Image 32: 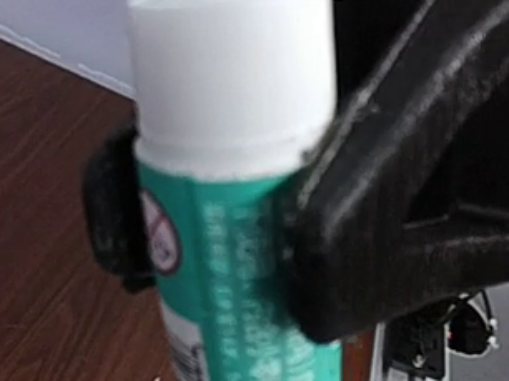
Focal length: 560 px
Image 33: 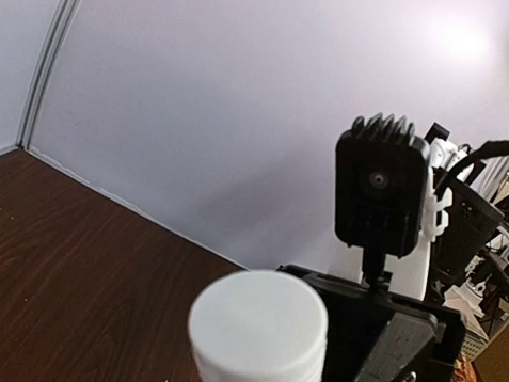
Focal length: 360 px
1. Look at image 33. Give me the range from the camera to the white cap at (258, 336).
approximately 5.5 cm
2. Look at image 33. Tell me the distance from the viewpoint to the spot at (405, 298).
approximately 16.2 cm
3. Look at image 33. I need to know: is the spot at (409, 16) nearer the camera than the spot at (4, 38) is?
no
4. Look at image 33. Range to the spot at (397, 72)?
approximately 66.3 cm
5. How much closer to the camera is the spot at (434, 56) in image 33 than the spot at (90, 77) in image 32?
13.0 cm
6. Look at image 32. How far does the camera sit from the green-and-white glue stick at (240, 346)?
approximately 5.8 cm
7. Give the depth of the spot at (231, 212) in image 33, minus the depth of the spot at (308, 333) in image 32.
72.6 cm
